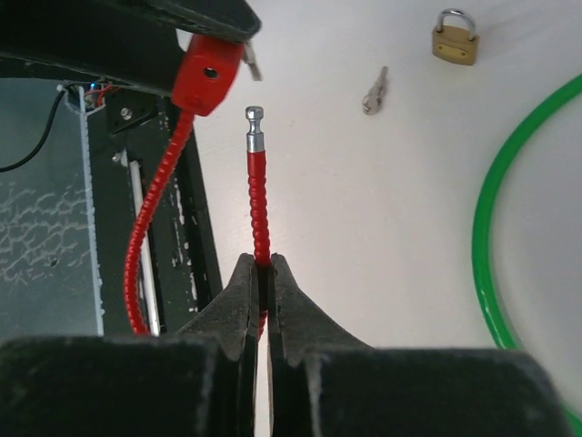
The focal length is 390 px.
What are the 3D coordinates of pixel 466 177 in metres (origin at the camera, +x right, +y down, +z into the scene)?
(0.141, -0.033, 0.325)

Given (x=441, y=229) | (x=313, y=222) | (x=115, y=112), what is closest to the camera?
(x=441, y=229)

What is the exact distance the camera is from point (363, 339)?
325mm

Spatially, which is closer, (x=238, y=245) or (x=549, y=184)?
(x=549, y=184)

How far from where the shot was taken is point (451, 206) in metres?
0.32

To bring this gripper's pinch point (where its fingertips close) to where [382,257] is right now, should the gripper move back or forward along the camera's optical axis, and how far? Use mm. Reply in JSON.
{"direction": "forward", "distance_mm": 184}

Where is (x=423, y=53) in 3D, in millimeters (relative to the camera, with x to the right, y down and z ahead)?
(119, -150, 361)

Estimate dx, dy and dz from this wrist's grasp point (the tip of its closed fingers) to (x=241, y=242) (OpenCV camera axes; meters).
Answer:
(-0.039, 0.007, 0.232)

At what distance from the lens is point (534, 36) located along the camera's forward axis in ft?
1.09

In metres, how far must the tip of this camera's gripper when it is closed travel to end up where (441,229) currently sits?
0.22

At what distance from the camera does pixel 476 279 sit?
0.984 feet

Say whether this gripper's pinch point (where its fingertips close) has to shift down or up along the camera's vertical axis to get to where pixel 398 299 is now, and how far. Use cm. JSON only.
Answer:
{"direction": "down", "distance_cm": 4.8}

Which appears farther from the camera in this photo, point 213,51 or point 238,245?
point 238,245

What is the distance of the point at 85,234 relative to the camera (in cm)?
44.8

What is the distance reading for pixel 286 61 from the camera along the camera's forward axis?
1.346 feet

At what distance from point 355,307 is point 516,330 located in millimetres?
117

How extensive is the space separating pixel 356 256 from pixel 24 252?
0.42 metres

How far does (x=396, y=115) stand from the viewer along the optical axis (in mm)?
356

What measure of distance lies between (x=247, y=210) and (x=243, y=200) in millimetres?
12

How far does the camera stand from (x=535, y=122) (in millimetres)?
310

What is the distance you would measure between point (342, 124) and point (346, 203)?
7.7cm

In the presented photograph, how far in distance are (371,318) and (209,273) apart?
6.39 inches

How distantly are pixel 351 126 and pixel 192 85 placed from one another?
0.809ft

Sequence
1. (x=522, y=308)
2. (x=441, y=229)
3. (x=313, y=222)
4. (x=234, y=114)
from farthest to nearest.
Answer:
1. (x=234, y=114)
2. (x=313, y=222)
3. (x=441, y=229)
4. (x=522, y=308)

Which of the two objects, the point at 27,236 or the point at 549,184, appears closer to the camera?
the point at 549,184

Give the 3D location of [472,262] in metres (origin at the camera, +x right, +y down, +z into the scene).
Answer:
(0.137, 0.033, 0.304)

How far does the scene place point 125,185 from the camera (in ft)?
1.45
